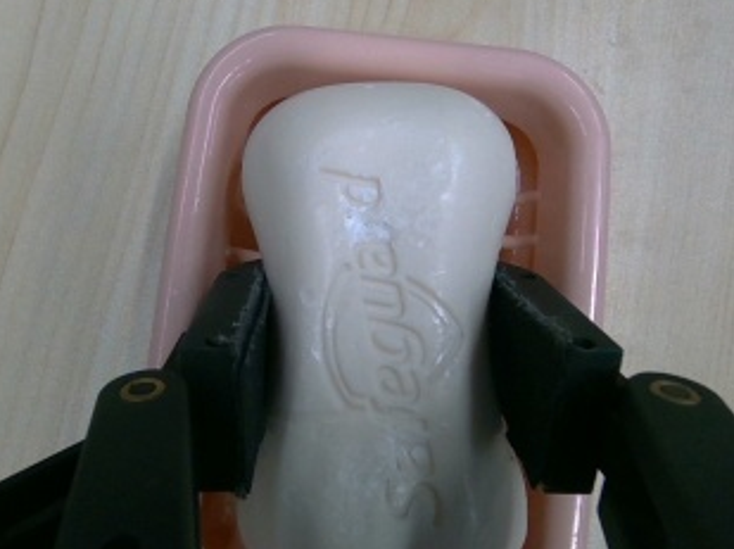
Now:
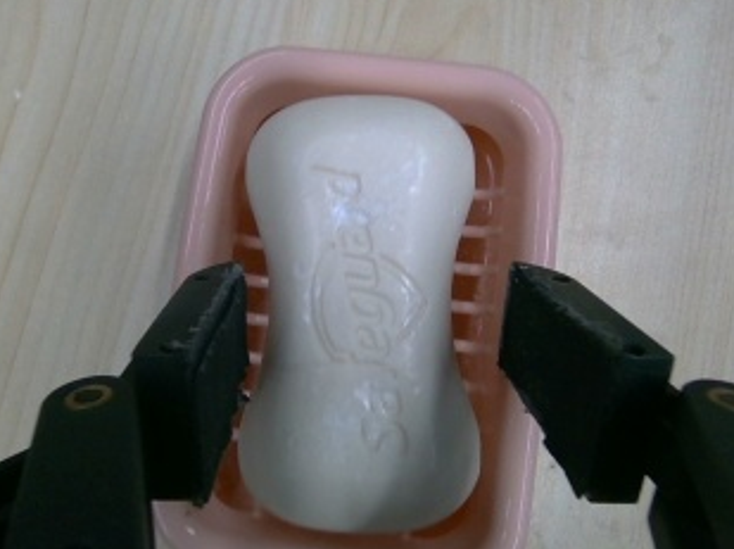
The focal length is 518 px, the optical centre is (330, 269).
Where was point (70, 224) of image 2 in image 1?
[30, 234]
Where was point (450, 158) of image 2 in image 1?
[486, 158]
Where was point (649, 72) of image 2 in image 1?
[686, 60]
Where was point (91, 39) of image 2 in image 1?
[52, 18]
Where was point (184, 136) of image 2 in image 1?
[162, 132]
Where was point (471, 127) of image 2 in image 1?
[500, 121]
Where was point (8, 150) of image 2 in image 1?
out of view
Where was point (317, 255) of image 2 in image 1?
[330, 278]
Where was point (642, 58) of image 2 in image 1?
[678, 44]
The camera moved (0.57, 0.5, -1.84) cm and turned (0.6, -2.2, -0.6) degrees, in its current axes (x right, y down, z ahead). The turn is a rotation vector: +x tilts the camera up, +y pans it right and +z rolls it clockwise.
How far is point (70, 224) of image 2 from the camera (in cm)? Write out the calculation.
In image 1: (30, 234)
Lens distortion: small
With the camera's turn undone = (30, 234) rotated by (-0.6, 2.2, 0.6) degrees = (57, 237)
Parallax in x = 57 - 70 = -13 px
Pixels from centre = 57 - 330 = -273 px
Depth = (focal length * move right - pixels from centre * move ahead) / parallax = (518 * 0.57 - (-273) * (-1.84)) / (-13) = (295.26 - 502.32) / (-13) = -207.06 / (-13) = 15.9 cm
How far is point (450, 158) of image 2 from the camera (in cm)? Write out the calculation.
In image 1: (486, 158)
Lens distortion: small
With the camera's turn undone = (486, 158) rotated by (-0.6, 2.2, 0.6) degrees = (509, 164)
Parallax in x = 509 - 450 = 59 px
Pixels from centre = 509 - 330 = 179 px
Depth = (focal length * move right - pixels from centre * move ahead) / parallax = (518 * 0.57 - 179 * (-1.84)) / 59 = (295.26 - (-329.36)) / 59 = 624.62 / 59 = 10.6 cm
